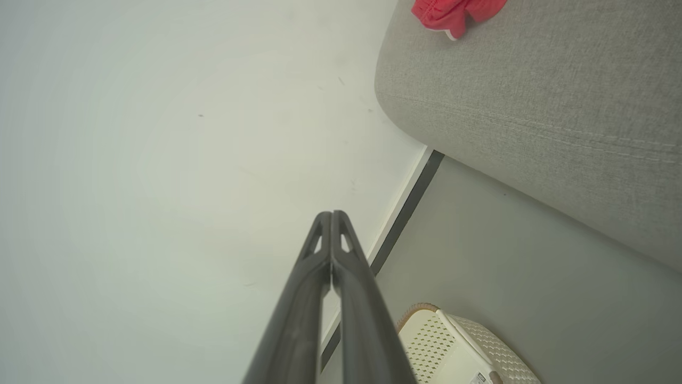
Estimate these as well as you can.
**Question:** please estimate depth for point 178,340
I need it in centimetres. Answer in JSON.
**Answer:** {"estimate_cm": 70.8}

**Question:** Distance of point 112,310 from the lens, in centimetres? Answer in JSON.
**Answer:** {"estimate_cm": 62.4}

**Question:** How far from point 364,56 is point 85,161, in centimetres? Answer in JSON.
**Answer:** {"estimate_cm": 58.8}

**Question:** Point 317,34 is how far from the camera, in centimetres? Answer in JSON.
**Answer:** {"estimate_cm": 49.5}

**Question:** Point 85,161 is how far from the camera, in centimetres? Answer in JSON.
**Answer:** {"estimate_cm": 48.3}

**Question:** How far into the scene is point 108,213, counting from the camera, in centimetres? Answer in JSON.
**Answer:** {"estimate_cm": 53.4}

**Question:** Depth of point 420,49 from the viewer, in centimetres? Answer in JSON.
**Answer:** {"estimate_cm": 32.6}

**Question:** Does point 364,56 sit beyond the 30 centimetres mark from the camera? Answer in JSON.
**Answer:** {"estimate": true}

